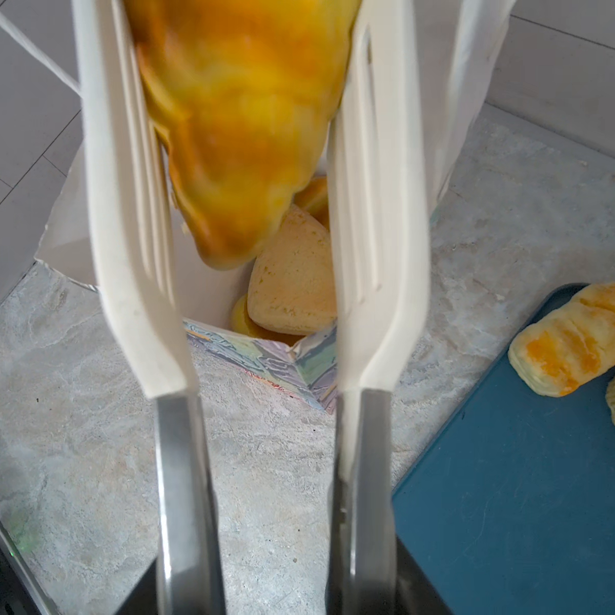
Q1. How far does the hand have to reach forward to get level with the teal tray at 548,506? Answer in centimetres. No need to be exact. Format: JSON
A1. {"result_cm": 14}

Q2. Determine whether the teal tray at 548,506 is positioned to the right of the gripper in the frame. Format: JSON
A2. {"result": true}

